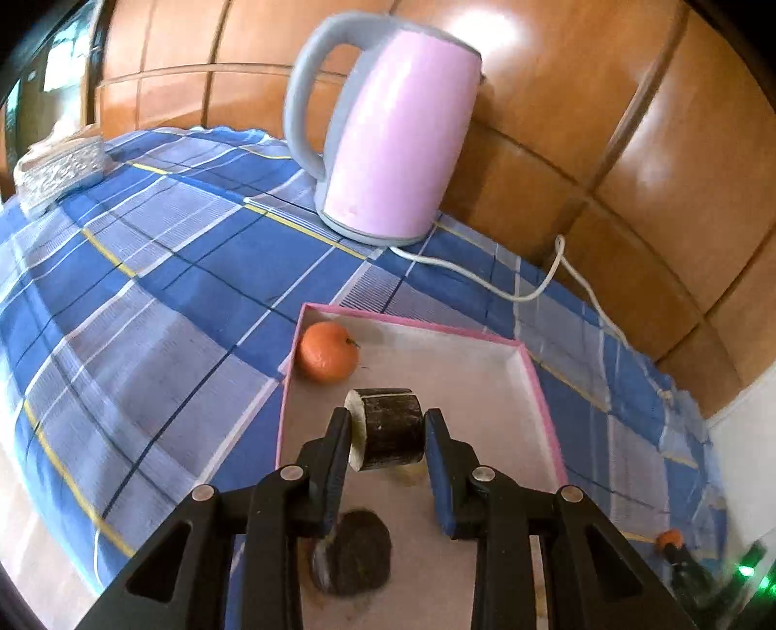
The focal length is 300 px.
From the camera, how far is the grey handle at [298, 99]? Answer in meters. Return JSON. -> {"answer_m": 0.195}
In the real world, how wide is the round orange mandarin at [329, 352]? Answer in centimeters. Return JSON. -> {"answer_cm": 3.8}
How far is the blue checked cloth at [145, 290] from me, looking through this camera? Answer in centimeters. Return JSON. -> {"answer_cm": 19.4}
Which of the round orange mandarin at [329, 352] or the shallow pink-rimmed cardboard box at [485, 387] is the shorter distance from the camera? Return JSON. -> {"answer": "round orange mandarin"}
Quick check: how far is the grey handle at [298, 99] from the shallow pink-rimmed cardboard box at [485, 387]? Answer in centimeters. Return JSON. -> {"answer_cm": 30.6}
